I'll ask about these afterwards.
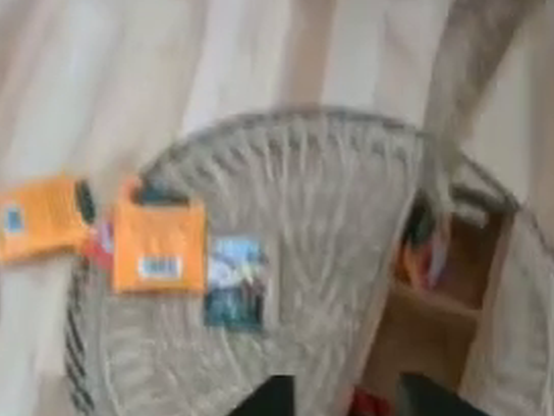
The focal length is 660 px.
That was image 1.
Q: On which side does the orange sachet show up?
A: Left
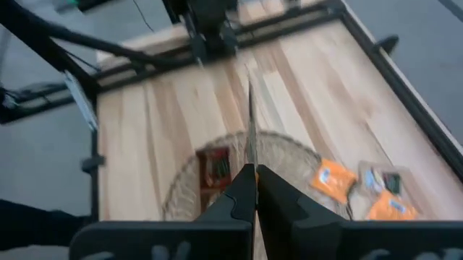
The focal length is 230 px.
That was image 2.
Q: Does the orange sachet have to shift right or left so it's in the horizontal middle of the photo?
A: Left
